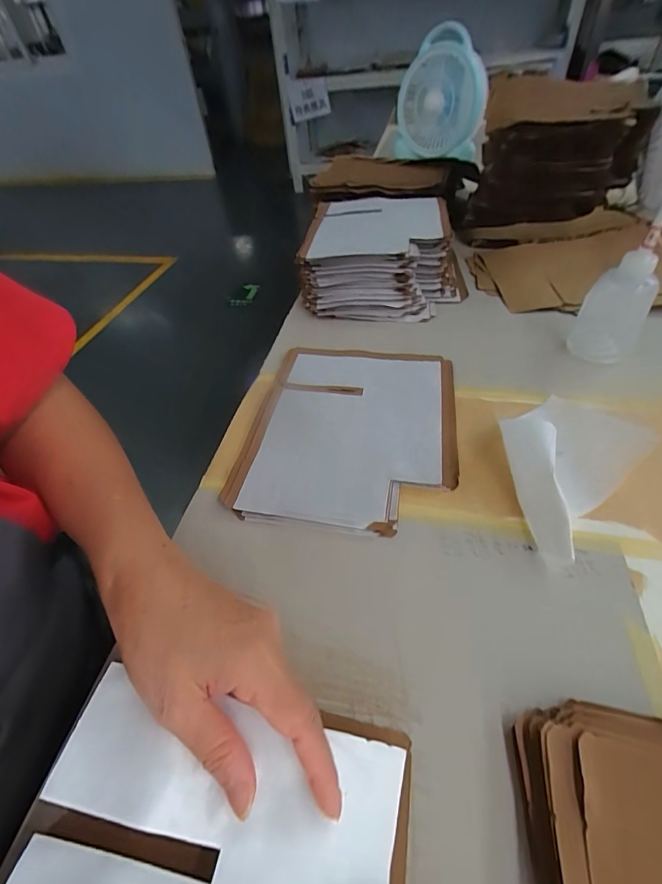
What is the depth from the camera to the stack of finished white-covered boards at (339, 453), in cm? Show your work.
Edge pixels: (225, 482), (458, 482)
Real size parallel to the image plane: about 24.7 cm
Apparent size = 458 - 225 = 233 px
Focal length: about 390 px
Depth = focal length * real size / apparent size = 390 * 24.7 / 233 = 41.3 cm
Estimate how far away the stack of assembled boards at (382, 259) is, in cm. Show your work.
Edge pixels: (296, 261), (457, 262)
Real size parallel to the image plane: about 25.2 cm
Apparent size = sqrt((457 - 296)^2 + (262 - 261)^2) = 161 px
Depth = focal length * real size / apparent size = 390 * 25.2 / 161 = 61.0 cm
